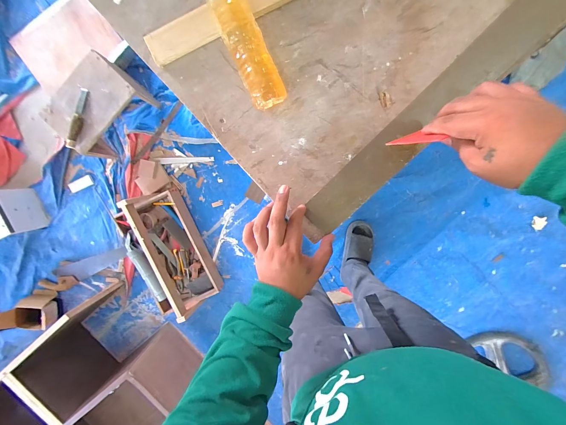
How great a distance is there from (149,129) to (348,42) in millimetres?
988

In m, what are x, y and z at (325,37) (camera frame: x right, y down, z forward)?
(0.060, -0.248, 0.381)

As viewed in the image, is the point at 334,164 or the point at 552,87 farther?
the point at 552,87

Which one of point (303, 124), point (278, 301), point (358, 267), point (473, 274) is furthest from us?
point (473, 274)

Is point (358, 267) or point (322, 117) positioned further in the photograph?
point (358, 267)

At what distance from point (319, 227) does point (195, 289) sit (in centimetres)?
94.6

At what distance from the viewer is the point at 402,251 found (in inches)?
46.45

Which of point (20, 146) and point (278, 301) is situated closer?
point (278, 301)

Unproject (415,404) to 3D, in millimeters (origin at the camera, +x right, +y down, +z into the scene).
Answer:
(116, 168, 235)

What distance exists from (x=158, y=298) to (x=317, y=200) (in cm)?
94.7

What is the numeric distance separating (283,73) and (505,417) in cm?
44.1

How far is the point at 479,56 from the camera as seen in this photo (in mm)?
383

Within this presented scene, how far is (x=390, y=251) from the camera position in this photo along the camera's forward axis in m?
1.179

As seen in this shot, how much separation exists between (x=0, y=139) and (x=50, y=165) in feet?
0.736

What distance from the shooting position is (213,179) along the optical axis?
1156 millimetres

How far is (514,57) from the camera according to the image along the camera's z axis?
0.376 m

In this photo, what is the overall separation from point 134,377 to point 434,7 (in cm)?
129.4

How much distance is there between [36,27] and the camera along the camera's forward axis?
3.518 feet

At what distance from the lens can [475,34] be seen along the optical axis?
0.376 meters

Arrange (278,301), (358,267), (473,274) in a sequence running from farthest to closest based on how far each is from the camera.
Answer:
1. (473,274)
2. (358,267)
3. (278,301)

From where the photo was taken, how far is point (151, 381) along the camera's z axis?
3.376ft

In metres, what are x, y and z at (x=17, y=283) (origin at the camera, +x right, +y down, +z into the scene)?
(-1.199, 0.323, 1.214)

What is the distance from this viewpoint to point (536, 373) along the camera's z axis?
118.6cm
